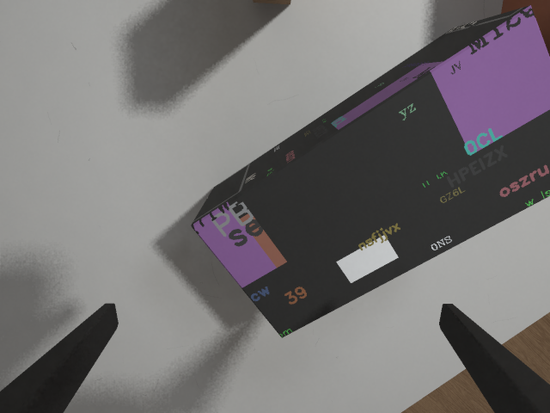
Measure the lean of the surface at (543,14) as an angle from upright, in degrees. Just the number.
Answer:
0
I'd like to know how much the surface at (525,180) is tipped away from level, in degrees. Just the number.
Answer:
0
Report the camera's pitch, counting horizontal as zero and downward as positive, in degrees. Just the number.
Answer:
70
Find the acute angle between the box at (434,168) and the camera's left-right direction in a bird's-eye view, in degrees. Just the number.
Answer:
34
